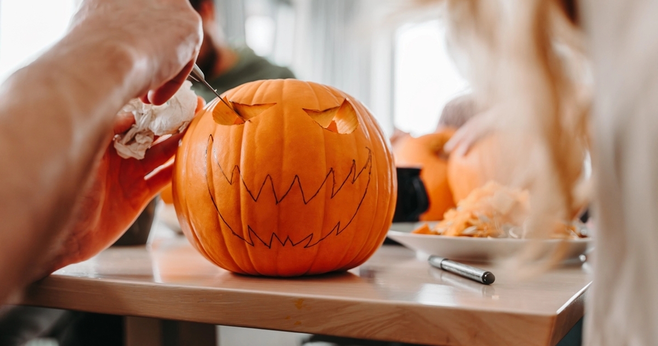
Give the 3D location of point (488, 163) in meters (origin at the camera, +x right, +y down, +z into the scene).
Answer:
(0.35, -0.02, 1.15)

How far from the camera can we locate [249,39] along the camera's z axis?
399 centimetres

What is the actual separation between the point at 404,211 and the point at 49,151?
0.77 metres

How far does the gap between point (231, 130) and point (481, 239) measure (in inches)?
15.0

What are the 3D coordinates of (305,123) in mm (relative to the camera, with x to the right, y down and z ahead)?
(-30, -62, 651)

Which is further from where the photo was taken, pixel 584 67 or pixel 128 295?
pixel 128 295

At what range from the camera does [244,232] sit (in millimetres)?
634

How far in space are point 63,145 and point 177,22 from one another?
9.6 inches

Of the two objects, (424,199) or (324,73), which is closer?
(424,199)

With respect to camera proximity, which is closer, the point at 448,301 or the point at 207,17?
the point at 448,301

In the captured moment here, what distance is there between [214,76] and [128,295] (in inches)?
71.1

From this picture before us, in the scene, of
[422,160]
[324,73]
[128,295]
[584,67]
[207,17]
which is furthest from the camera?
[324,73]

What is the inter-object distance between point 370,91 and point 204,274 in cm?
507

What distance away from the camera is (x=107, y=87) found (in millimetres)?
460

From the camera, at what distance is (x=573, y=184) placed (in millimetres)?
465

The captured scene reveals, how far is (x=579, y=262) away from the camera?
804mm

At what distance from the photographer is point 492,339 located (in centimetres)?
46

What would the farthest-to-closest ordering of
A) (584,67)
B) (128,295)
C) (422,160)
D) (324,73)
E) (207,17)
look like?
1. (324,73)
2. (207,17)
3. (422,160)
4. (128,295)
5. (584,67)

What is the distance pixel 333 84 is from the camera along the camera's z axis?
498cm

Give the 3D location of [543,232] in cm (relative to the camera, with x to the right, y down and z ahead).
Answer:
(20, 5, 48)

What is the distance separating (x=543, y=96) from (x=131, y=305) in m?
0.48

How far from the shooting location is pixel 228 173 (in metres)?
0.64

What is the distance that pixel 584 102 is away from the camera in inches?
19.4
